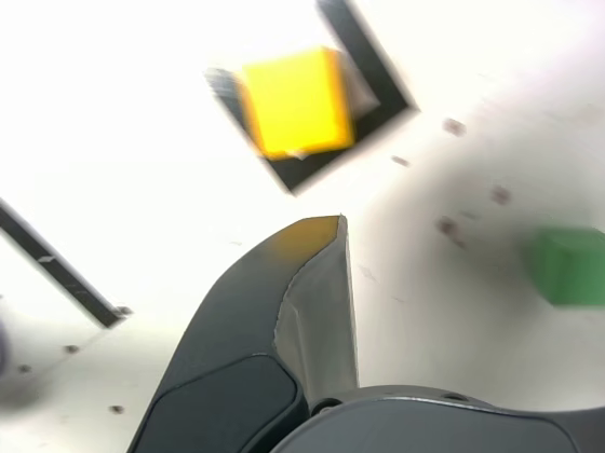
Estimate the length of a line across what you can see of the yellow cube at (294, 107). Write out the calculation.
True span ~ 4.0 cm
Opposite edges: (285, 57), (304, 153)
Span in the image = sqrt((304 - 285)**2 + (153 - 57)**2) = 98 px
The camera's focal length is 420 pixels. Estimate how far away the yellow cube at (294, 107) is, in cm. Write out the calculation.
Depth = focal length * true span / span in the image = 420 * 4.0 / 98 = 17.1 cm
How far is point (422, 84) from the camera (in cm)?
25.2
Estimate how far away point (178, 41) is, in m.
0.248
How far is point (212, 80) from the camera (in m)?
0.255
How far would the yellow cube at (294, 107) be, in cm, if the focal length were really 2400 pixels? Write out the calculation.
Depth = focal length * true span / span in the image = 2400 * 4.0 / 98 = 98.0 cm
